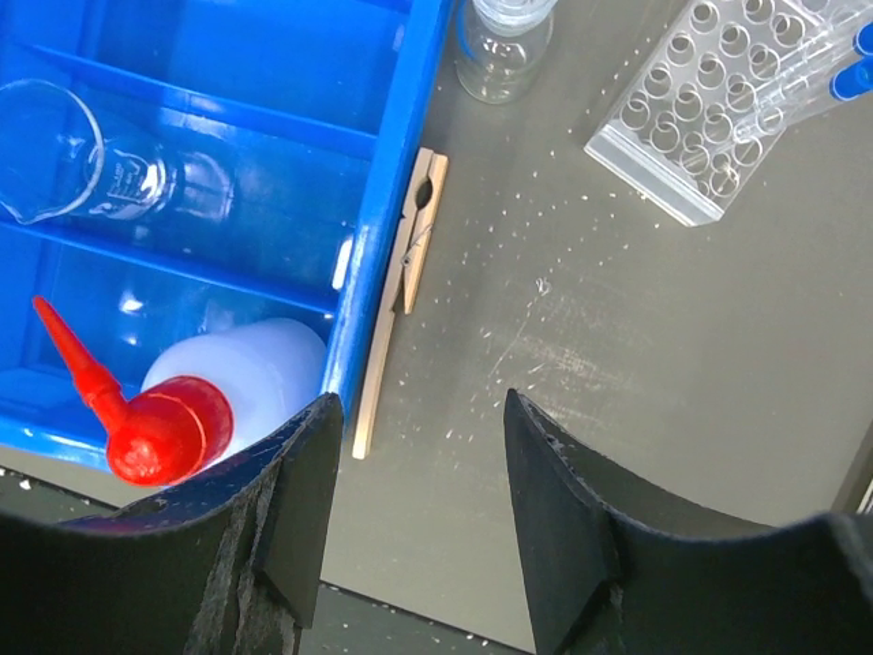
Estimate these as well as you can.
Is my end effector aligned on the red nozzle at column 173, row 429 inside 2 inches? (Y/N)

N

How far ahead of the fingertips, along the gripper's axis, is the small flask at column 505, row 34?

Around 15.8 centimetres forward.

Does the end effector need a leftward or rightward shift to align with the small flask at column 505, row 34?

Right, as far as I can tell.

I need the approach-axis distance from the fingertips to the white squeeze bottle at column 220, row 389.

I'd say 3.0 centimetres.

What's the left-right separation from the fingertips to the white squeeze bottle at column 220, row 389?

7.6 centimetres left or so.

